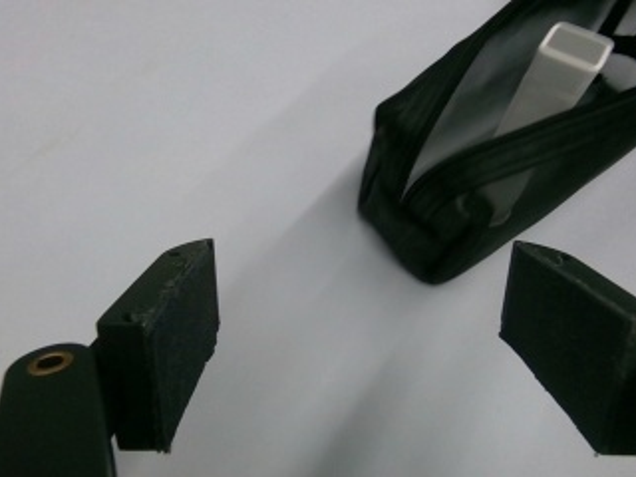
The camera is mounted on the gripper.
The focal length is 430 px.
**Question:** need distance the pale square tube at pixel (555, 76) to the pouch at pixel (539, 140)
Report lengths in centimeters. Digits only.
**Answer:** 2.2

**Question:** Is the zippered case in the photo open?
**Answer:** Yes, it's open.

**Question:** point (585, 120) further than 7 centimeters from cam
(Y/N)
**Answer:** Y

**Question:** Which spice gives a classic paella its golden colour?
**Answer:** Saffron

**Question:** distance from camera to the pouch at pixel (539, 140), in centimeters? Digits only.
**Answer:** 14.3

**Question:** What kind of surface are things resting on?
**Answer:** A plain, white surface

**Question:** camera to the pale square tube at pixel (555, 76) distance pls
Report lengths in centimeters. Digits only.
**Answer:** 14.2

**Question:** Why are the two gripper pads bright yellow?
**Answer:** The gripper pads aren't yellow; they are black.

